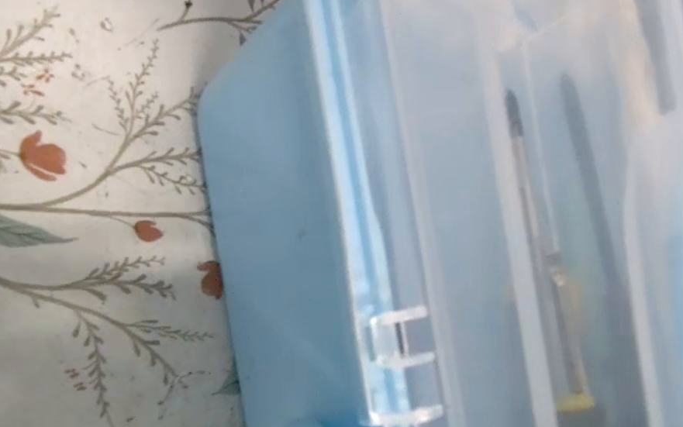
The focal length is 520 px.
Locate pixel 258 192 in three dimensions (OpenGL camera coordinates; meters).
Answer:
(-0.022, 0.004, -0.144)

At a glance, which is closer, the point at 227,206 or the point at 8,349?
the point at 8,349

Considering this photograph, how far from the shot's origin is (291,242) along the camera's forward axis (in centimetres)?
13.3

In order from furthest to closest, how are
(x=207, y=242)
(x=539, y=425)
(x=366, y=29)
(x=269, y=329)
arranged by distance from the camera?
(x=207, y=242)
(x=269, y=329)
(x=366, y=29)
(x=539, y=425)

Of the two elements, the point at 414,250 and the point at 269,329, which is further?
the point at 269,329

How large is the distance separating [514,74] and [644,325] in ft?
0.150

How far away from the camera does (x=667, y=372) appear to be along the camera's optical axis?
8.1 cm

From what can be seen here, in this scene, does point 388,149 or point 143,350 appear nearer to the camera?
point 388,149

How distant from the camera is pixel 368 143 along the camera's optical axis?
0.113 meters

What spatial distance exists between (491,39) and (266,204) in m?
0.068

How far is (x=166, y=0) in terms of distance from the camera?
0.585 feet

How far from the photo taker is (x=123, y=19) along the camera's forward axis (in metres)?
0.166

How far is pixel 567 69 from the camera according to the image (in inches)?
3.64

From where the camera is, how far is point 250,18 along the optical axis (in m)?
0.201

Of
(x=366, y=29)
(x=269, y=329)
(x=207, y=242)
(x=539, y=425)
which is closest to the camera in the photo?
(x=539, y=425)

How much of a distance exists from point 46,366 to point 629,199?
0.133m

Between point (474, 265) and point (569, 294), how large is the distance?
0.017 meters

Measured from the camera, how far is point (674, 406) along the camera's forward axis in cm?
8.0

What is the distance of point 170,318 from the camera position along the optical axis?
151mm

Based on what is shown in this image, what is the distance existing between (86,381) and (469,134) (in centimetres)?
11.0

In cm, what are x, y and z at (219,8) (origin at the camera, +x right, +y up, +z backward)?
(-4.2, 6.4, -19.2)

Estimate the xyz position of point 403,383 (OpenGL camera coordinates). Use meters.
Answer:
(0.013, -0.032, -0.102)
